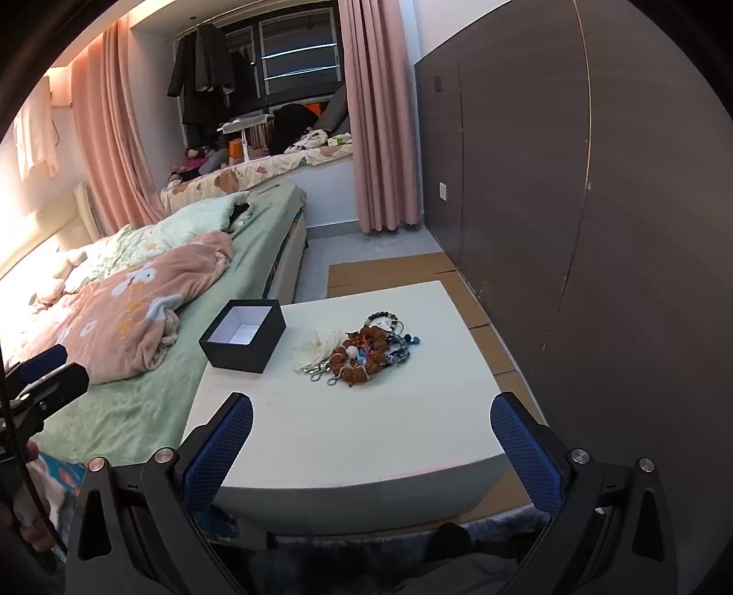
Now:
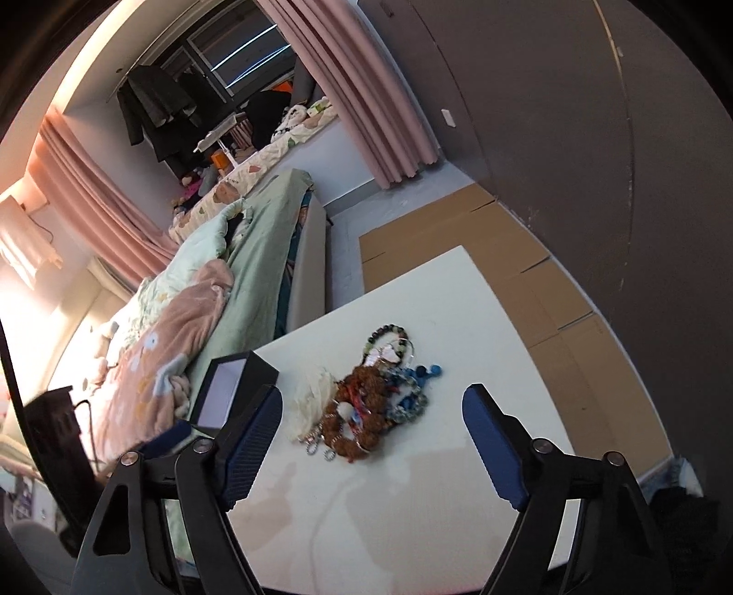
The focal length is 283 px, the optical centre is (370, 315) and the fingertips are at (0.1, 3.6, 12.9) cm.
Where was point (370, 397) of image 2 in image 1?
[376, 343]
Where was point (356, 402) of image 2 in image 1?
[362, 347]
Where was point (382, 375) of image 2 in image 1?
[385, 334]
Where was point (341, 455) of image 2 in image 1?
[344, 380]
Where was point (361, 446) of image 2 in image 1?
[366, 372]
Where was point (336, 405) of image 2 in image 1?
[344, 348]
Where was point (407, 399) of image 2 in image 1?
[396, 352]
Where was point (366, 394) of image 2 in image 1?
[372, 342]
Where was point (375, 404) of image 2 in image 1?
[380, 348]
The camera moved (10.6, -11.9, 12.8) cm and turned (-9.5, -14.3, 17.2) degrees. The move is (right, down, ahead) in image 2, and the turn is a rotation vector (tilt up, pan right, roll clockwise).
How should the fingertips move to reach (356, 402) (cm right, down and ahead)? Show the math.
In image 1: (362, 347)
Lens distortion: small
Corrected for the turn = (362, 347) rotated by (9.5, 14.3, -17.2) degrees = (436, 291)
Shift in y = 291 − 402 = -111 px
Pixels from centre = 291 − 315 = -24 px
Depth = (focal length × move down − pixels from centre × move ahead) / shift = (283 × (-11.9) − (-24) × 12.8) / (-111) = (-3367.7 − (-307.2)) / (-111) = -3060.5 / (-111) = 27.6 cm
Right of the camera ≈ -1.5 cm
Down from the camera ≈ 8.9 cm
From the fingertips = (right, down, depth) − fingertips = (-1.5, 8.9, 27.6) − (0.1, 3.6, 12.9) = (-1.6, 5.3, 14.7) cm
Is that point where the fingertips would close? no
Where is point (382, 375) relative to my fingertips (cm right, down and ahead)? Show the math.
In image 1: (385, 334)
Lens distortion: small
Corrected for the turn = (385, 334) rotated by (9.5, 14.3, -17.2) degrees = (456, 271)
Shift in y = 271 − 375 = -104 px
Pixels from centre = 271 − 315 = -44 px
Depth = (focal length × move down − pixels from centre × move ahead) / shift = (283 × (-11.9) − (-44) × 12.8) / (-104) = (-3367.7 − (-563.2)) / (-104) = -2804.5 / (-104) = 27.0 cm
Right of the camera ≈ 1.2 cm
Down from the camera ≈ 5.9 cm
From the fingertips = (right, down, depth) − fingertips = (1.2, 5.9, 27.0) − (0.1, 3.6, 12.9) = (1.1, 2.3, 14.1) cm
Is that point where the fingertips would close? no
